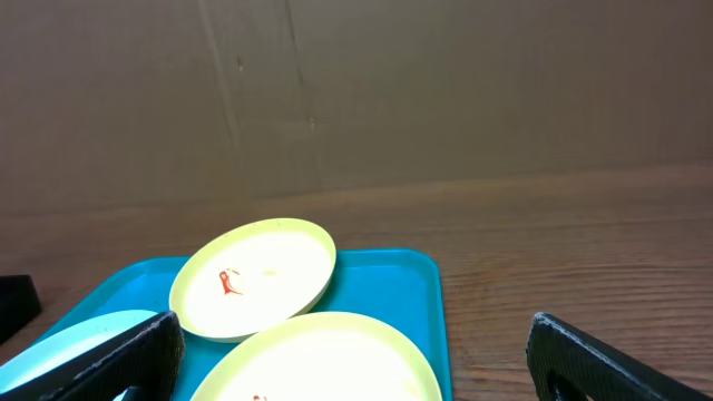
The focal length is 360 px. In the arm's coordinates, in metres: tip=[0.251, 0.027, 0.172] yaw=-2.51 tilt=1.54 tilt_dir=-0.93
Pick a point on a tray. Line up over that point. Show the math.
Tray: at (390, 283)
Going straight down, the gripper lands: below the picture
Gap right in the picture ≈ 0.010 m
Gap up in the picture ≈ 0.243 m
Picture right, in the arm's axes = (cos(yaw), sin(yaw)) = (cos(-2.51), sin(-2.51)) = (-0.807, -0.590)
Picture up, in the arm's axes = (-sin(yaw), cos(yaw)) = (0.590, -0.807)
Move = gap right · picture right + gap up · picture up = 0.010 · (-0.807, -0.590) + 0.243 · (0.590, -0.807) = (0.135, -0.202) m
Target = tip + move = (0.251, 0.027) + (0.135, -0.202) = (0.386, -0.175) m
Distance to move = √(0.135² + (-0.202)²) = 0.243 m
Lined up to begin with (within 0.02 m)? 0.243 ≥ 0.02, so no
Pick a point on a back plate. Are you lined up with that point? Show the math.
Back plate: at (254, 276)
Going straight down, the gripper lands: below the picture
Gap right in the picture ≈ -0.146 m
Gap up in the picture ≈ 0.269 m
Picture right, in the arm's axes = (cos(yaw), sin(yaw)) = (cos(-2.51), sin(-2.51)) = (-0.807, -0.590)
Picture up, in the arm's axes = (-sin(yaw), cos(yaw)) = (0.590, -0.807)
Move = gap right · picture right + gap up · picture up = -0.146 · (-0.807, -0.590) + 0.269 · (0.590, -0.807) = (0.277, -0.131) m
Target = tip + move = (0.251, 0.027) + (0.277, -0.131) = (0.528, -0.104) m
Distance to move = √(0.277² + (-0.131)²) = 0.306 m
Lined up (within 0.02 m)? 0.306 ≥ 0.02, so no
